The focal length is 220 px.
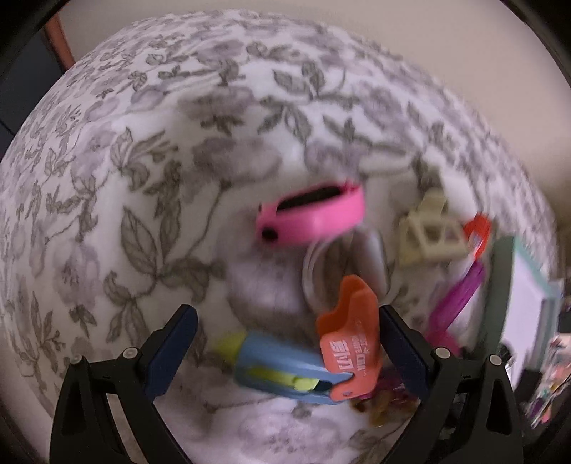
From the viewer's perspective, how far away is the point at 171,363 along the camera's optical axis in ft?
0.244

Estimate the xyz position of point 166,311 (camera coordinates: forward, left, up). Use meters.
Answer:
(0.120, 0.075, -0.042)

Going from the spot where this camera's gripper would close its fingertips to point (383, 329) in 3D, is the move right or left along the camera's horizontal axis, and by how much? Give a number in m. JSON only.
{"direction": "right", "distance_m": 0.050}

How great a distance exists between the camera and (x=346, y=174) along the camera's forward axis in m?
0.152

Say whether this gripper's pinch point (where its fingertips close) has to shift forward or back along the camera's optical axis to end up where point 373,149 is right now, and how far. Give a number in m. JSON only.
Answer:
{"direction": "forward", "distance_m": 0.030}

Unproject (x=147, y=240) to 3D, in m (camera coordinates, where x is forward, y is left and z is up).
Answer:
(0.128, 0.093, 0.003)

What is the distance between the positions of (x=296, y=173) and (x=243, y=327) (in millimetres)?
108

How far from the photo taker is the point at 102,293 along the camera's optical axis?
116 millimetres

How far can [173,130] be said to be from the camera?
14.9cm

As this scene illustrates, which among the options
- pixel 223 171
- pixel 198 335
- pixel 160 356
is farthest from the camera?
pixel 223 171

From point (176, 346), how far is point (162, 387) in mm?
22

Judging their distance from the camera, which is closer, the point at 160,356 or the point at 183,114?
the point at 160,356

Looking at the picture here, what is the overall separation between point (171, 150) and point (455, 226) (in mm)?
226

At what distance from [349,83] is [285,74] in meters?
0.069

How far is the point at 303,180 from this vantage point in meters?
0.147

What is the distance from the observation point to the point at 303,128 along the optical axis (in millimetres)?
158

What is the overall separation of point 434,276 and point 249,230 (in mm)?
144

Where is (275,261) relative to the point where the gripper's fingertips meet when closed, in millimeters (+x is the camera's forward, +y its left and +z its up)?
(3, 5, 25)

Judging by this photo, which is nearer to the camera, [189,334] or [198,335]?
[189,334]

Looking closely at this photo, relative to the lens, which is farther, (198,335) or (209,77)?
(209,77)

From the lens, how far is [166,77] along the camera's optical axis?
167 millimetres

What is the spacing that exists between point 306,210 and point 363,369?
0.083 meters

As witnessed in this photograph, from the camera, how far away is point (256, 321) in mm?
125

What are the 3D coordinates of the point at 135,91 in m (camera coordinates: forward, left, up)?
(0.160, 0.171, 0.176)

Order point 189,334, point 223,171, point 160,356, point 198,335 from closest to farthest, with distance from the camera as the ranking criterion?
1. point 160,356
2. point 189,334
3. point 198,335
4. point 223,171

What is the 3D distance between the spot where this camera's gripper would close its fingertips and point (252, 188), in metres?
0.077

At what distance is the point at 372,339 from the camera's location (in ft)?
0.292
